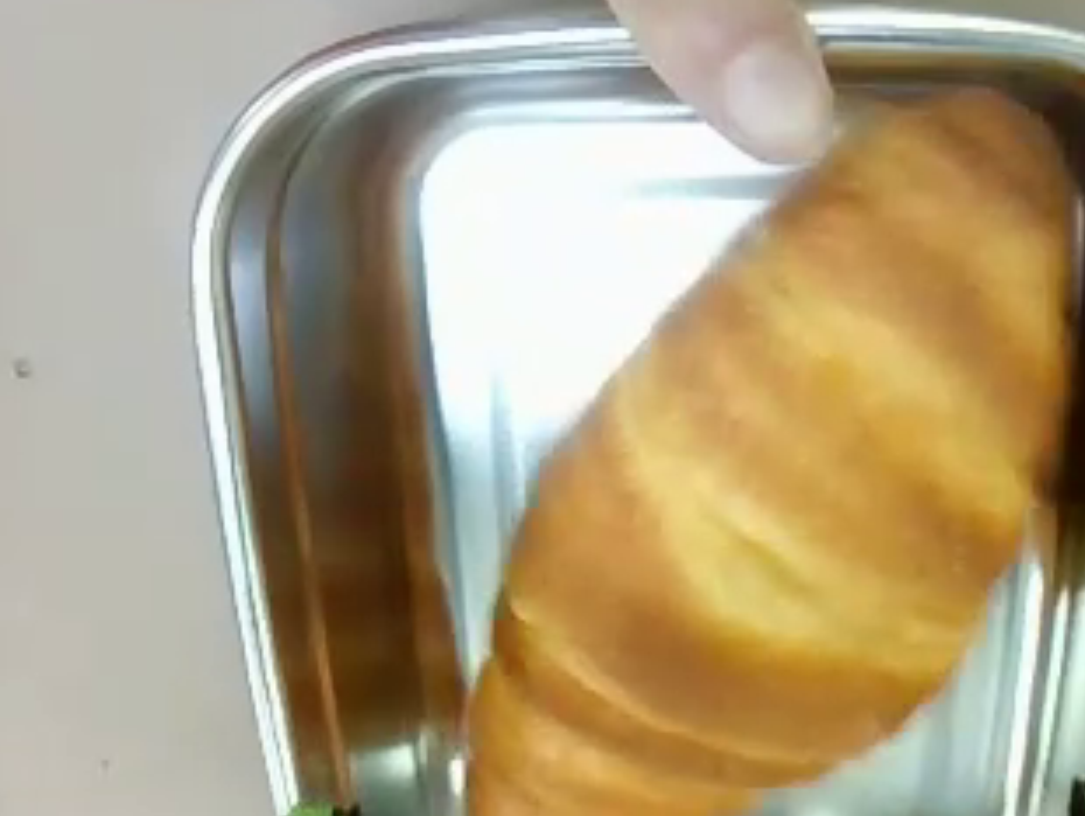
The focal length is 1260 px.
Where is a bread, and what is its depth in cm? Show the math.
Location: (778, 520)
Edges: (624, 369), (956, 659)
Size in the image = sqrt((956 - 624)^2 + (659 - 369)^2) = 441 px
Physical size ≈ 5.3 cm
Depth = focal length * physical size / size in the image = 1260 * 5.3 / 441 = 15.1 cm
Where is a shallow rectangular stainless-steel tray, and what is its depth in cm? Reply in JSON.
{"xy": [453, 222], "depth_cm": 19.1}
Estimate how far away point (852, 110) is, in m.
0.145
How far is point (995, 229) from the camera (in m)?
0.139
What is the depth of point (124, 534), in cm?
22.2
